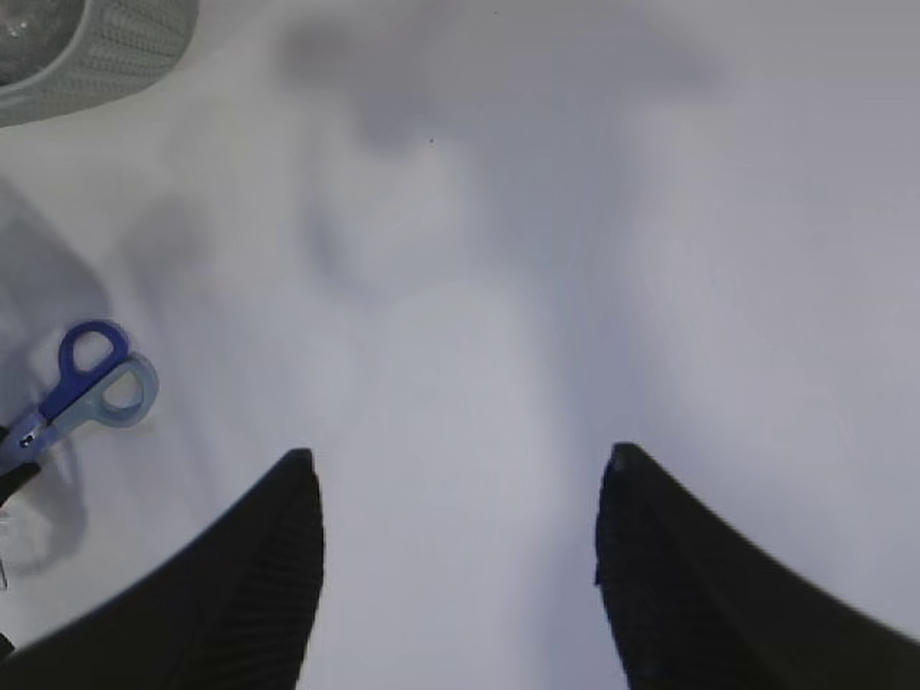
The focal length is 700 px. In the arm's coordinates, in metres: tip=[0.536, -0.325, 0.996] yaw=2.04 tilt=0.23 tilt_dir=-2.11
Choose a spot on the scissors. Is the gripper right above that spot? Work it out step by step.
Scissors: pixel (79, 390)
Spot straight below the gripper: (503, 276)
Gap right in the image ≈ -0.195 m
Gap up in the image ≈ -0.055 m
Image right, in the arm's axes = (cos(yaw), sin(yaw)) = (cos(2.04), sin(2.04)) = (-0.452, 0.892)
Image up, in the arm's axes = (-sin(yaw), cos(yaw)) = (-0.892, -0.452)
Move = gap right × image right + gap up × image up = -0.195 × (-0.452, 0.892) + (-0.055) × (-0.892, -0.452) = (0.137, -0.149) m
New position = tip + move = (0.536, -0.325) + (0.137, -0.149) = (0.673, -0.474) m
Length of the move = √(0.137² + (-0.149)²) = 0.202 m
Lined up (within 0.02 m)? 0.202 ≥ 0.02, so no
